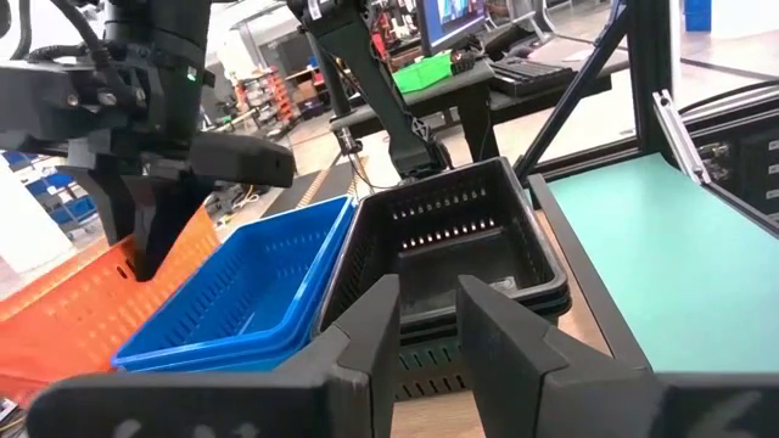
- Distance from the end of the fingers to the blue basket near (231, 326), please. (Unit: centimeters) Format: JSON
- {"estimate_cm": 24.6}
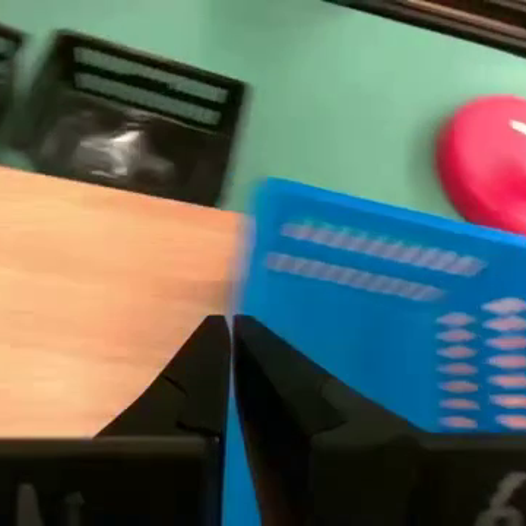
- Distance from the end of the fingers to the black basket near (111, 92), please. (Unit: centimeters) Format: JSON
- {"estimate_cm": 33.9}
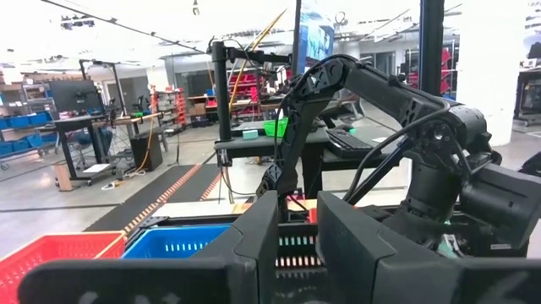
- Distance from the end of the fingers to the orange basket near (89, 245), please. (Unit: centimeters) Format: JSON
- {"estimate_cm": 38.8}
